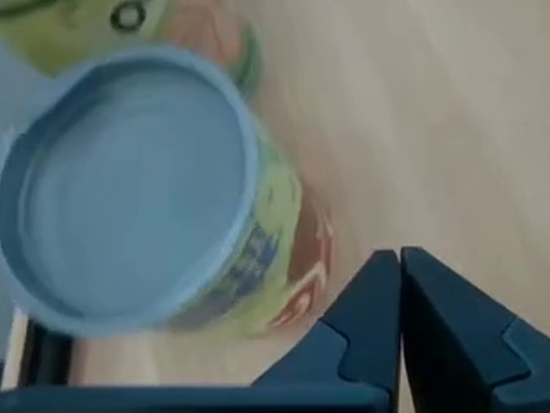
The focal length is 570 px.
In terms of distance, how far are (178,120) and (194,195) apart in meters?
0.02

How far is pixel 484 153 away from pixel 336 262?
6.2cm

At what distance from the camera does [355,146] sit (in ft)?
0.66

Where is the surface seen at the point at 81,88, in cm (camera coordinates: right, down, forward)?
(-4.3, -2.7, 13.2)

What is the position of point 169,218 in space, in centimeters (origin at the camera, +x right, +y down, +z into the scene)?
(-2.1, 0.2, 12.1)

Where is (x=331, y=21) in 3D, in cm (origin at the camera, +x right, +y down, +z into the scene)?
(2.2, -7.1, 21.6)

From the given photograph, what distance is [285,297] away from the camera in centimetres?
16.0

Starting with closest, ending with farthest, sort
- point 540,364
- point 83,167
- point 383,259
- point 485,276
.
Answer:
point 540,364, point 383,259, point 83,167, point 485,276

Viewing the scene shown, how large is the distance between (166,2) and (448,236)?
0.368ft

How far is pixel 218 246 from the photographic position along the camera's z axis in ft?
0.37

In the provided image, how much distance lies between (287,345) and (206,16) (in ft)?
0.36

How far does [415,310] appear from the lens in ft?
0.28

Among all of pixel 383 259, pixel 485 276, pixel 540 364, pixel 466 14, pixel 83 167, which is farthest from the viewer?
pixel 466 14

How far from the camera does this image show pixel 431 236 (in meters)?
0.18

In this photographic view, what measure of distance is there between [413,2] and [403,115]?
0.05m

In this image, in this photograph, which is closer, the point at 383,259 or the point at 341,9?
the point at 383,259

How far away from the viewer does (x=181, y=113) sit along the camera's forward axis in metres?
0.13

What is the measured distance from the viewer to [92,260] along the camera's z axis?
12.2 cm

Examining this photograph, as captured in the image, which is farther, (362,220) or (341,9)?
(341,9)

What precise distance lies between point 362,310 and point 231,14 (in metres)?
0.14

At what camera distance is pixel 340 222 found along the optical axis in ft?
0.64

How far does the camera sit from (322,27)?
0.22m

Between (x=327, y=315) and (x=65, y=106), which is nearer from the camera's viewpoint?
(x=327, y=315)
